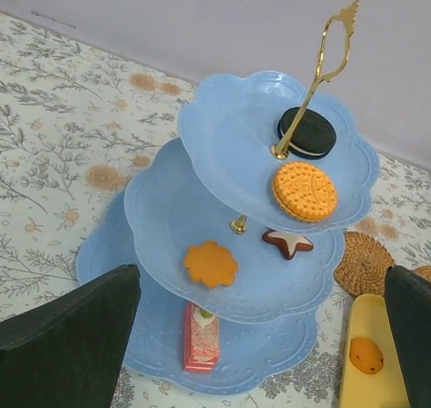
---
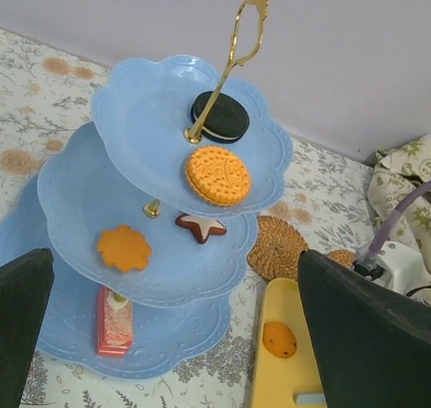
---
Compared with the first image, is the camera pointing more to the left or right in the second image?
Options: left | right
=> right
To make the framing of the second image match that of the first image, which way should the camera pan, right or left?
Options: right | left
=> left
